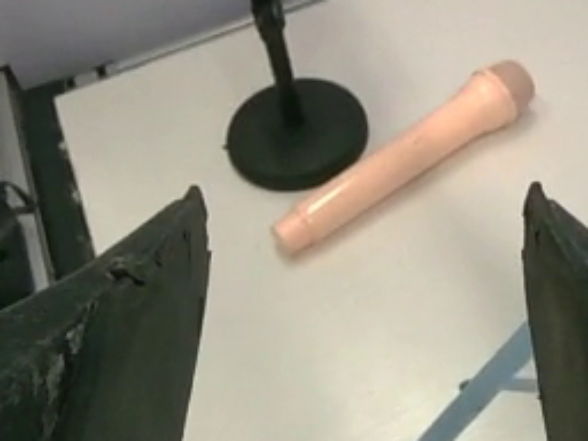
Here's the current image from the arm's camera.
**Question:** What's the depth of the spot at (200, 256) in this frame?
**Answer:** About 0.147 m.

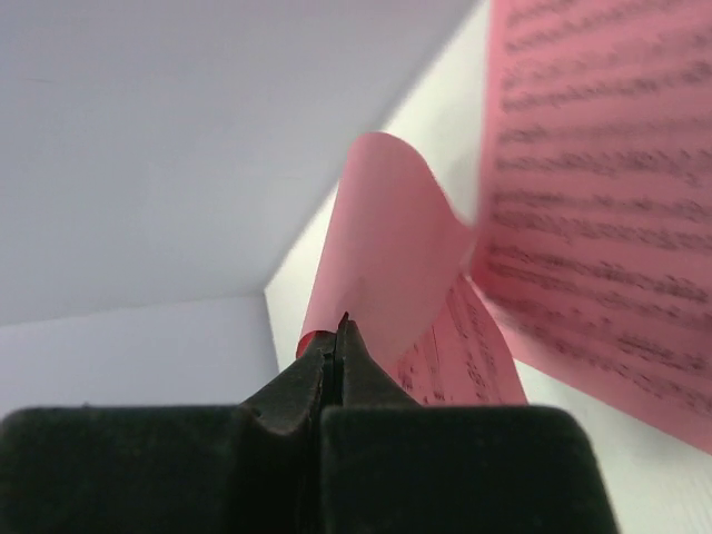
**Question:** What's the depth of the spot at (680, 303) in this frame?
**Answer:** About 0.237 m.

